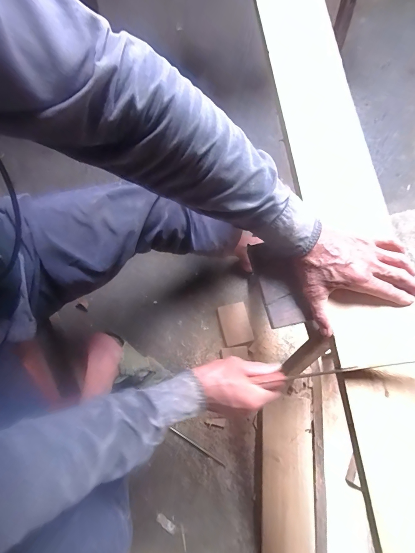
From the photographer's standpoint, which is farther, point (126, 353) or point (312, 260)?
point (126, 353)

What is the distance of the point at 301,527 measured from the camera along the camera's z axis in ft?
2.192

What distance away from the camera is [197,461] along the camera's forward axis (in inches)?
29.34

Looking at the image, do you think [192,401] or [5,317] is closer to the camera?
[192,401]

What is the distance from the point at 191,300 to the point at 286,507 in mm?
599

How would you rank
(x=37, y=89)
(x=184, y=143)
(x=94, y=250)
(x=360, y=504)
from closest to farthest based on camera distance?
1. (x=37, y=89)
2. (x=184, y=143)
3. (x=94, y=250)
4. (x=360, y=504)

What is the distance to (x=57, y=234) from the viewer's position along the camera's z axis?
48.1 cm

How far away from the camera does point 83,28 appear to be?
0.216m

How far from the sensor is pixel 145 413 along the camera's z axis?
332mm

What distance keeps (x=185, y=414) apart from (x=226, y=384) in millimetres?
66

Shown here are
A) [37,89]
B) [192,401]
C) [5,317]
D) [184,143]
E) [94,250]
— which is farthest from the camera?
[94,250]

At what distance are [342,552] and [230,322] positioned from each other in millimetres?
614

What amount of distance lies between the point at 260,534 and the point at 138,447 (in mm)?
611

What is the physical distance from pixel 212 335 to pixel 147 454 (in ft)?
1.704

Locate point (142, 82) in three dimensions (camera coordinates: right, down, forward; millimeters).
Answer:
(-56, -164, 249)

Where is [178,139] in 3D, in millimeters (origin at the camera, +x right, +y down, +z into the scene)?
(-28, -130, 277)

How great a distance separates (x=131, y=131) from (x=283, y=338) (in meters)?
0.746

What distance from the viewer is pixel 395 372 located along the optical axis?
14.18 inches

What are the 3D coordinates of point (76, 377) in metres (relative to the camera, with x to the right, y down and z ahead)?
(-0.360, 0.280, 0.749)

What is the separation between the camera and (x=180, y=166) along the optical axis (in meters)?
0.303

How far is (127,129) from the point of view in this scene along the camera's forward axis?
10.44 inches

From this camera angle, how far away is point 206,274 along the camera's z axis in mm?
927

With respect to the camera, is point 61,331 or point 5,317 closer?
point 5,317
